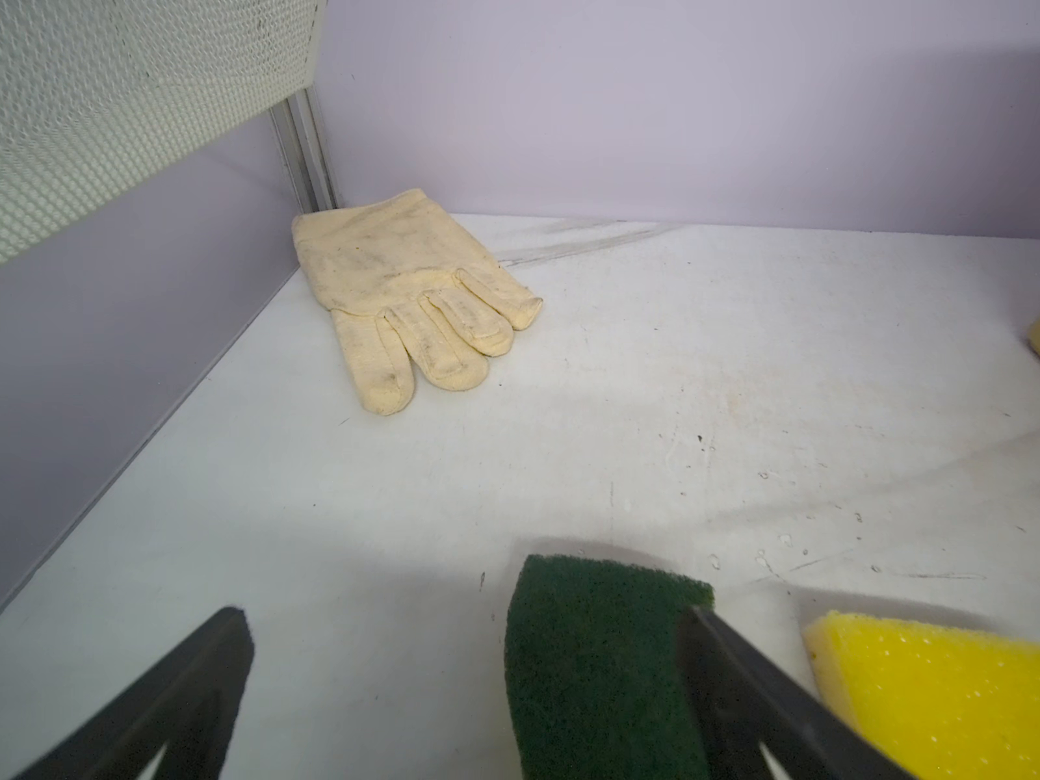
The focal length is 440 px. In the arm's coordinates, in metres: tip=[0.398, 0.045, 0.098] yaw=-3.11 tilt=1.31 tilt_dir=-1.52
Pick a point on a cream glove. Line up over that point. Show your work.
Cream glove: at (416, 297)
Spot straight below the gripper: (487, 732)
Gap right in the image ≈ -0.043 m
Gap up in the image ≈ 0.234 m
Image right, in the arm's axes = (cos(yaw), sin(yaw)) = (cos(-3.11), sin(-3.11)) = (-1.000, -0.032)
Image up, in the arm's axes = (-sin(yaw), cos(yaw)) = (0.032, -1.000)
Move = gap right · image right + gap up · image up = -0.043 · (-1.000, -0.032) + 0.234 · (0.032, -1.000) = (0.050, -0.233) m
New position = tip + move = (0.398, 0.045) + (0.050, -0.233) = (0.448, -0.188) m
Distance to move = √(0.050² + (-0.233)²) = 0.238 m
Already lined up (within 0.02 m)? 0.238 ≥ 0.02, so no
